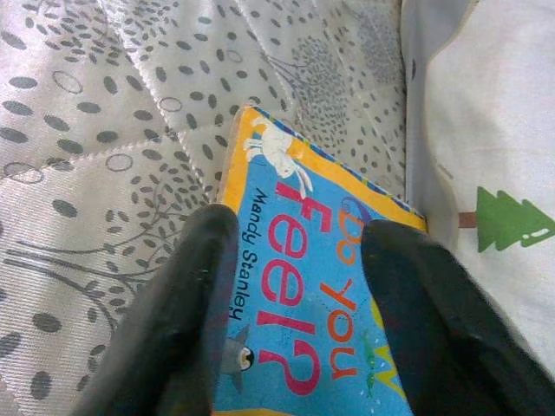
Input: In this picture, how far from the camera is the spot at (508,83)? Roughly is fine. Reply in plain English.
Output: The spot at (508,83) lies at roughly 24 cm from the camera.
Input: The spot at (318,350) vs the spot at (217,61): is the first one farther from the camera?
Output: No.
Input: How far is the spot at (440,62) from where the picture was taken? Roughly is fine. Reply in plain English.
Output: The depth of the spot at (440,62) is 32 cm.
